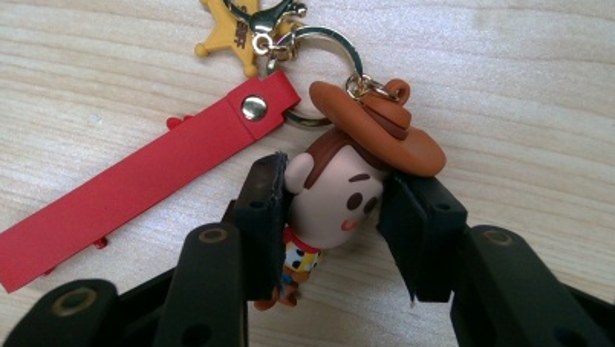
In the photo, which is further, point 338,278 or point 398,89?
point 338,278

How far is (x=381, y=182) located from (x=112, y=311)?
63mm

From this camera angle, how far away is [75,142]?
108 mm

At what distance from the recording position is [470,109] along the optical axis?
4.20 inches

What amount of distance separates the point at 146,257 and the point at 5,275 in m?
0.037

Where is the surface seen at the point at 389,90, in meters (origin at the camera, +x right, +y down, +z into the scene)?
(0.020, -0.020, 0.081)

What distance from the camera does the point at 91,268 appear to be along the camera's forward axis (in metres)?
0.112

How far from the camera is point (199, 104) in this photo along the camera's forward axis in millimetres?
106

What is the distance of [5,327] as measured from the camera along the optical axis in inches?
4.53

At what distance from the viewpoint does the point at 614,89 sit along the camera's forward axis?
0.348ft

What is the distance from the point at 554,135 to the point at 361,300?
0.275 ft

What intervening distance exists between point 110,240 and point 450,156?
11.6 cm

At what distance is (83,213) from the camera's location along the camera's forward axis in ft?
0.322

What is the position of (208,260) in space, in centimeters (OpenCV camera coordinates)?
(-1.8, 1.6, 6.2)

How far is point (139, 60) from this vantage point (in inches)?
4.13

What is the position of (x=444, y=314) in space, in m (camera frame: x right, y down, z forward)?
(0.047, 0.048, 0.114)

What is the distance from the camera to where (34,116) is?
107mm

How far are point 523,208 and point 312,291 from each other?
0.076m

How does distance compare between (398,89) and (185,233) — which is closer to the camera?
(398,89)

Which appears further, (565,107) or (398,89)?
(565,107)
